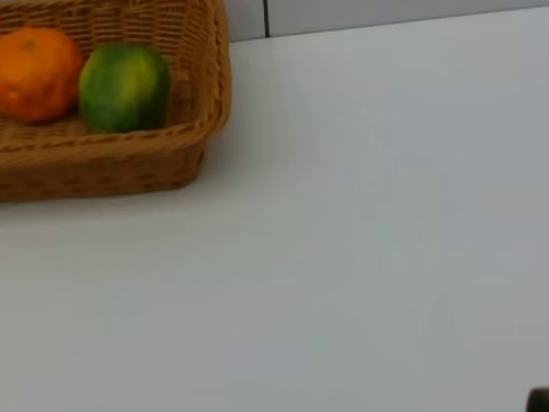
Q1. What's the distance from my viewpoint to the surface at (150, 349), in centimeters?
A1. 45.8 cm

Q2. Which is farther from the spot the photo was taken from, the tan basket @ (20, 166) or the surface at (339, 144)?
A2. The surface at (339, 144)

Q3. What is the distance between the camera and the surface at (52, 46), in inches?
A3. 22.7 in

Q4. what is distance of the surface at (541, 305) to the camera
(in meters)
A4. 0.471 m

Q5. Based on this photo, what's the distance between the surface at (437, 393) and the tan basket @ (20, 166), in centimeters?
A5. 28.6 cm

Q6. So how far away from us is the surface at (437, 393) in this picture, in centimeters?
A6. 43.1 cm

